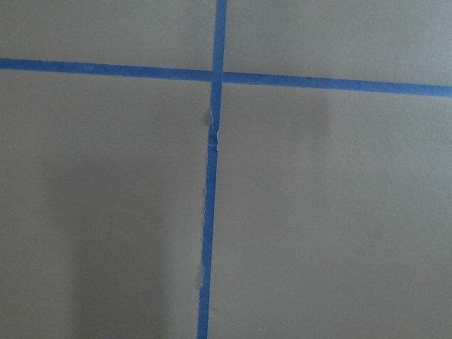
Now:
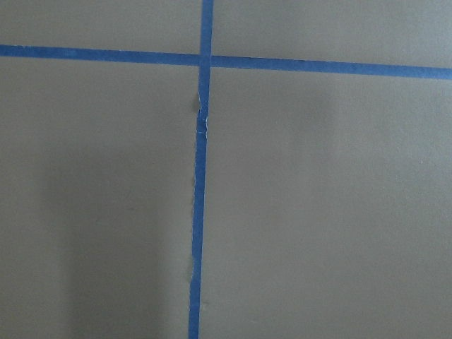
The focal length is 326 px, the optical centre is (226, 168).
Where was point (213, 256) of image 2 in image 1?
[222, 264]
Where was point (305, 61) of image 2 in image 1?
[312, 78]
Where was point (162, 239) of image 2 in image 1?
[173, 247]
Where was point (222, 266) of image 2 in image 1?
[231, 274]
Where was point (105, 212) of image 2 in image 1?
[119, 221]
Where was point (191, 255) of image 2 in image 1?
[201, 263]
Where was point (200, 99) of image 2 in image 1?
[211, 113]
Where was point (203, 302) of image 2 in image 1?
[211, 309]
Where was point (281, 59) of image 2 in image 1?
[289, 76]
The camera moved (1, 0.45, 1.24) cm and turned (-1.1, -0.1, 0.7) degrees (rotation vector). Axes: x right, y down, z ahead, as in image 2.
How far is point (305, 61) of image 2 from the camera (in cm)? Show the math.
Same point in image 1: (312, 78)
Lens distortion: small
With the camera's turn undone = (312, 78) rotated by (1.1, 0.1, -0.7) degrees = (312, 70)
Disparity in y = 70 - 61 = 9 px, too small to triangulate
Depth by eye ≈ 30.2 cm
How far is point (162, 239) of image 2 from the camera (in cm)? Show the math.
Same point in image 1: (173, 247)
Lens distortion: small
With the camera's turn undone = (173, 247) rotated by (1.1, 0.1, -0.7) degrees = (175, 241)
Disparity in x = 175 - 162 = 13 px
Pixels from centre = 175 - 226 = -51 px
Depth = (focal length * move right - pixels from centre * move ahead) / disparity = (326 * 1 - (-51) * 1.24) / 13 = (326 - (-63.24)) / 13 = 389.24 / 13 = 29.9 cm
